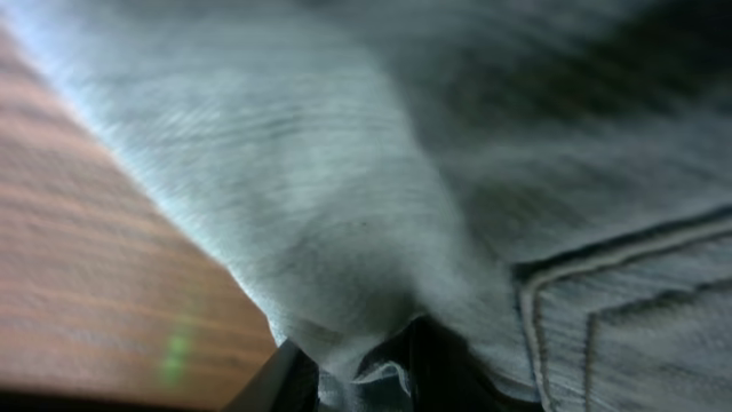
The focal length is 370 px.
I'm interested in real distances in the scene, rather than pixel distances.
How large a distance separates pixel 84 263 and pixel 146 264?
0.02 metres

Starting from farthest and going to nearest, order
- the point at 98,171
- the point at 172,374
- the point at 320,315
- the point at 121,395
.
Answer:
the point at 121,395 > the point at 172,374 > the point at 320,315 > the point at 98,171

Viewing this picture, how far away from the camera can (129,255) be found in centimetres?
8.7

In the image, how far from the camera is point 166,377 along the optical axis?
15.6 centimetres

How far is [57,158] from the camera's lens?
0.214ft

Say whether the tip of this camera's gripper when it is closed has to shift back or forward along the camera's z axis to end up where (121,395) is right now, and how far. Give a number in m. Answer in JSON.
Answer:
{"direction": "forward", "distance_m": 0.084}

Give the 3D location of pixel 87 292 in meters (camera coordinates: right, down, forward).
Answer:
(-0.077, 0.023, 0.101)

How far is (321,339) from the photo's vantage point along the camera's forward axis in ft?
0.30

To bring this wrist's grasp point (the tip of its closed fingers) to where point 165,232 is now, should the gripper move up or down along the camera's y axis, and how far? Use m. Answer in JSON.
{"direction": "up", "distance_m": 0.028}

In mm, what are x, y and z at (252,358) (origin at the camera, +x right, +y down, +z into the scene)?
(-42, 55, 135)

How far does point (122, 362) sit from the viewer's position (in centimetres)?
14.5

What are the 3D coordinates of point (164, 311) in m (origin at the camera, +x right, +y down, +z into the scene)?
(-0.060, 0.031, 0.110)

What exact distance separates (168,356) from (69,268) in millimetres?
61

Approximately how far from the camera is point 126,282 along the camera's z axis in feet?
0.32

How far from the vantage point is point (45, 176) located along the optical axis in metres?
0.07

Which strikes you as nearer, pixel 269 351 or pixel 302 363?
pixel 302 363

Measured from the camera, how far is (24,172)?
0.219 feet

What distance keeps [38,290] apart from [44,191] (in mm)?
49

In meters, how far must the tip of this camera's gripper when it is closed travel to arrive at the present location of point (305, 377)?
0.02

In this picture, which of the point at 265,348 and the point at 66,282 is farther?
the point at 265,348

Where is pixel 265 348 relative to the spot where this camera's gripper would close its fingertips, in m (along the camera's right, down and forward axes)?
(-0.034, 0.015, 0.033)

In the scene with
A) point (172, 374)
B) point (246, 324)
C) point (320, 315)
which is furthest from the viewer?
point (172, 374)

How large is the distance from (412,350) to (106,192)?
7.3 centimetres

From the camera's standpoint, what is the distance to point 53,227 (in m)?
0.08

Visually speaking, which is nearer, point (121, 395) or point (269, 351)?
point (269, 351)
